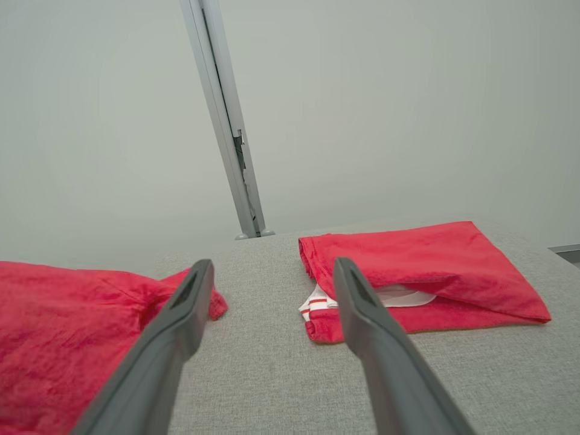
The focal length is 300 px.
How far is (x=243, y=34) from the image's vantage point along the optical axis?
62.3 cm

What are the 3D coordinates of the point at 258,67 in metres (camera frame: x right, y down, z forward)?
(-0.069, -0.314, 0.647)

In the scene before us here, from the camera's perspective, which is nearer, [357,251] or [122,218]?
[357,251]

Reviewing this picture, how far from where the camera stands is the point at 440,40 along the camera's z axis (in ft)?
2.076

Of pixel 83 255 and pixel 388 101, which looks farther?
pixel 83 255

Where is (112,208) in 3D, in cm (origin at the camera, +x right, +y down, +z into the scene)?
(-46.2, -2.5, 74.4)

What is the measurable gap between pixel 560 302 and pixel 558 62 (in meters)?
0.617

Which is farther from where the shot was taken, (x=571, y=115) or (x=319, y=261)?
(x=571, y=115)

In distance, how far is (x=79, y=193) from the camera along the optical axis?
725 mm

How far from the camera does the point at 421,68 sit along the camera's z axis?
652mm

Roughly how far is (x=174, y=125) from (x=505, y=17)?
712mm

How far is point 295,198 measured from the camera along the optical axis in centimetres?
76.5

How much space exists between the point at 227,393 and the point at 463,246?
0.276 metres

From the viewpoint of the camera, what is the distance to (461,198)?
2.518 feet

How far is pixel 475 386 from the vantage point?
0.711ft

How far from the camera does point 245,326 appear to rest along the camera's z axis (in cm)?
28.8

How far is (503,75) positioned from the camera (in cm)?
65.8

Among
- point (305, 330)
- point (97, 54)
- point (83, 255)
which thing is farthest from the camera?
point (83, 255)

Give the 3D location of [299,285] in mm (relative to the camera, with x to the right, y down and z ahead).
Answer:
(10, 79, 342)

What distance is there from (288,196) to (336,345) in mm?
535

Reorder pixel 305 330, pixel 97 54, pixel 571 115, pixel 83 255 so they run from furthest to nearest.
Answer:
pixel 83 255
pixel 571 115
pixel 97 54
pixel 305 330

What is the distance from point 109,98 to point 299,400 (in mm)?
719

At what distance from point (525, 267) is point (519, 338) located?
0.396 ft
